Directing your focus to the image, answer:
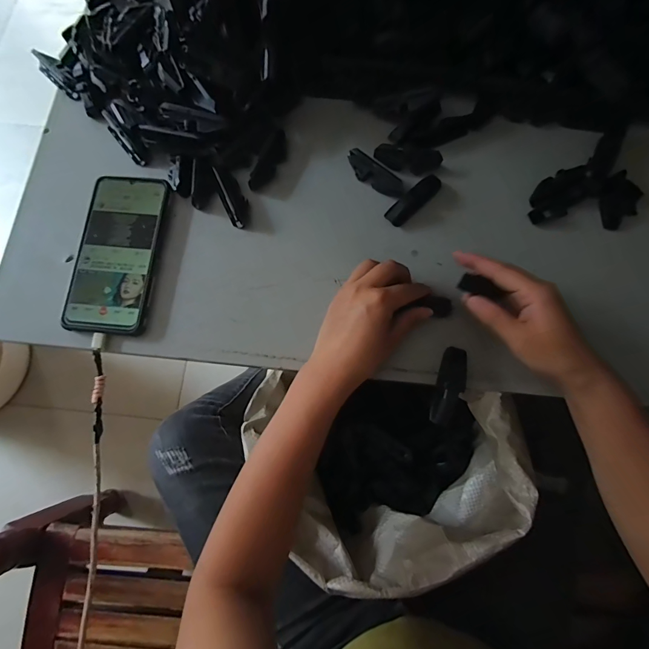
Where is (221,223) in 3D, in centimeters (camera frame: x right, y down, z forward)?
(-11.1, -10.9, 38.6)

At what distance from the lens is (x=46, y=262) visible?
1.250 feet

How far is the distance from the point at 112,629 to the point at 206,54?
0.768 meters

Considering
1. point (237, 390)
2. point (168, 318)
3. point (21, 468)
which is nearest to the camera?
point (168, 318)

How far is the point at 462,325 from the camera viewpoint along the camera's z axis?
1.178 ft

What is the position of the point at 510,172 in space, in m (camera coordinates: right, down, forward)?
(0.203, -0.165, 0.392)

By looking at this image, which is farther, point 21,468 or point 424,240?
point 21,468

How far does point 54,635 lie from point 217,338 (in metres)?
0.558

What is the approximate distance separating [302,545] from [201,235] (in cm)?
36.2

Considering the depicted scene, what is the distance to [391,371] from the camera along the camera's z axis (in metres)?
0.352

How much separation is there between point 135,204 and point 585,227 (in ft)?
1.592

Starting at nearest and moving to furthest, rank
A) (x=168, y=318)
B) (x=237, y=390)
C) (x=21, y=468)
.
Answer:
(x=168, y=318)
(x=237, y=390)
(x=21, y=468)

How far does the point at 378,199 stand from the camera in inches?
15.49

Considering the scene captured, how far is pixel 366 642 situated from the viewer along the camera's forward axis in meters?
0.371

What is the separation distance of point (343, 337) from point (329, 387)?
1.76 inches

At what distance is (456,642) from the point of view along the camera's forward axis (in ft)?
1.200

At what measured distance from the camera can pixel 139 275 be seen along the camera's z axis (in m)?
0.363

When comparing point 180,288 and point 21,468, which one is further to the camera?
point 21,468

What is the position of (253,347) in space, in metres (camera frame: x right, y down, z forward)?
(-0.071, 0.023, 0.361)

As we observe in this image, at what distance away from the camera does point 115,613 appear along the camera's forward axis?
0.532 metres

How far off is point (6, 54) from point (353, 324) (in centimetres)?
168.2

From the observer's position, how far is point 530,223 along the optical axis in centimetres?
38.8

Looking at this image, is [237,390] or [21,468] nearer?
[237,390]
